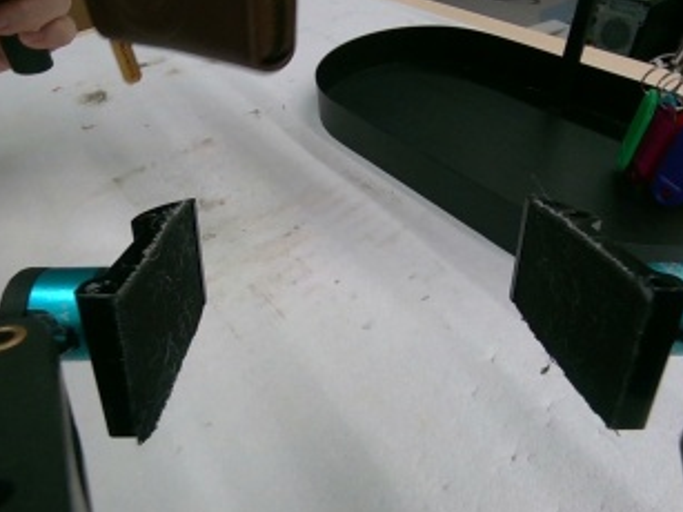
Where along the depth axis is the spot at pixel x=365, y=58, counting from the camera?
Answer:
Estimated at 0.407 m.
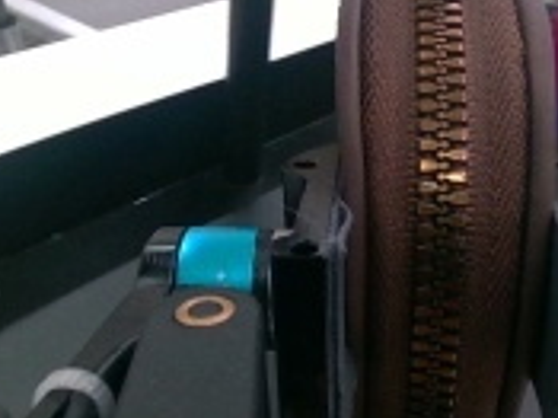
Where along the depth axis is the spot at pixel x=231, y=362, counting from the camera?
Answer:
Estimated at 0.066 m.
